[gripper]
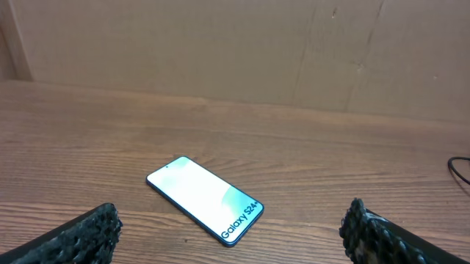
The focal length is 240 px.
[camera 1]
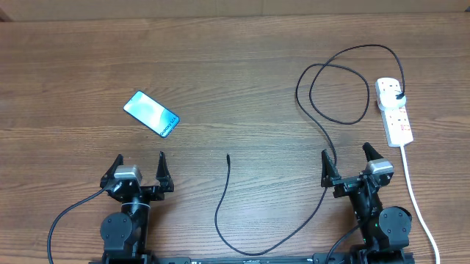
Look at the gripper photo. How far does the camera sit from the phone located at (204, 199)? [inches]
About 12.4 inches
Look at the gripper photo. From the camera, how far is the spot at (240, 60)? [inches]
About 23.0 inches
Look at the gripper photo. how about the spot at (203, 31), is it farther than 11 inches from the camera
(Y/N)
Y
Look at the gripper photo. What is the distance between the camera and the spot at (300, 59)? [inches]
About 22.9 inches
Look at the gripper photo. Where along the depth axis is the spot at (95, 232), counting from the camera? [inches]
About 3.2 inches
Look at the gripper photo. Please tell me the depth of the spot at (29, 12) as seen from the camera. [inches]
About 21.2 inches
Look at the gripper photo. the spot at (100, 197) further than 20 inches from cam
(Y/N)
N
